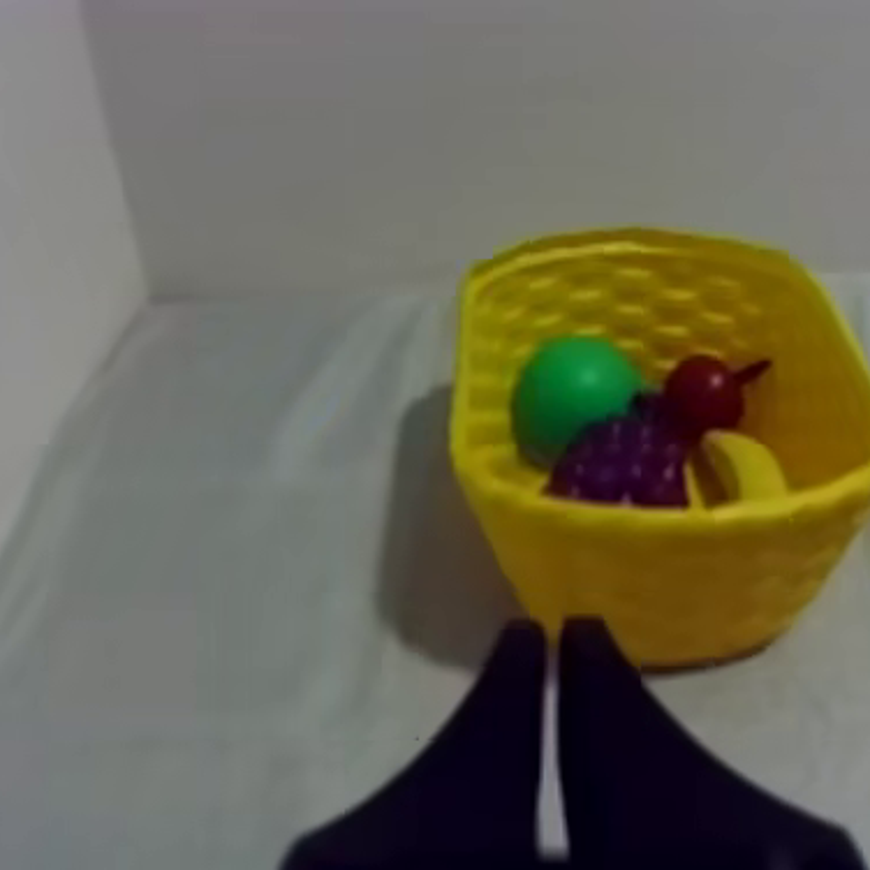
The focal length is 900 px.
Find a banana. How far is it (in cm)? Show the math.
Position in the image: (748, 470)
Edge pixels: (715, 478), (772, 453)
Size in the image = √((772 − 715)² + (478 − 453)²) = 62 px
True size ≈ 3.3 cm
Depth = focal length × true size / size in the image = 900 × 3.3 / 62 = 47.9 cm
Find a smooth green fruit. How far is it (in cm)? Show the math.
Position in the image: (574, 389)
Edge pixels: (513, 427), (622, 351)
Size in the image = √((622 − 513)² + (427 − 351)²) = 133 px
True size ≈ 7.3 cm
Depth = focal length × true size / size in the image = 900 × 7.3 / 133 = 49.4 cm
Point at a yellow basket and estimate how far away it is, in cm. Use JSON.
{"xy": [679, 579], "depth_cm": 34.9}
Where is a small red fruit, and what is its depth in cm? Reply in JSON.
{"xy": [702, 387], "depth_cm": 49.5}
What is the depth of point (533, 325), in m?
0.51
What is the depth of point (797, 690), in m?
0.38
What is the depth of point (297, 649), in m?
0.42
